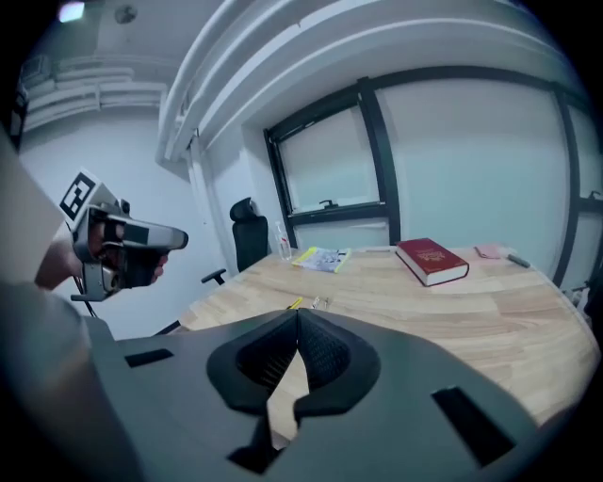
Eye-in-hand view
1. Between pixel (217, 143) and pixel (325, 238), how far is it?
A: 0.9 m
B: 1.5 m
B
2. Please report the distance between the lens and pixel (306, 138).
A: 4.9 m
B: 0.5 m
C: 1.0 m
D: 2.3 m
C
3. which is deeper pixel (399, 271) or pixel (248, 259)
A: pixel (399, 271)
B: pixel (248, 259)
B
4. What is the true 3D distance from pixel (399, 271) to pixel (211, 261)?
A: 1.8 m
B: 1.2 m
A
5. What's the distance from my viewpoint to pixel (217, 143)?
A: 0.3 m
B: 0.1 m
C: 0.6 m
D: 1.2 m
D
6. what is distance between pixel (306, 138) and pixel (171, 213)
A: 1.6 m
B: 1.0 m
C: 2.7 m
A
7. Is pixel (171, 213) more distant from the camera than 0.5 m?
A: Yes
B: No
A
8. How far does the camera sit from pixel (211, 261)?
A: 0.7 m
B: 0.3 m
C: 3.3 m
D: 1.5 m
D
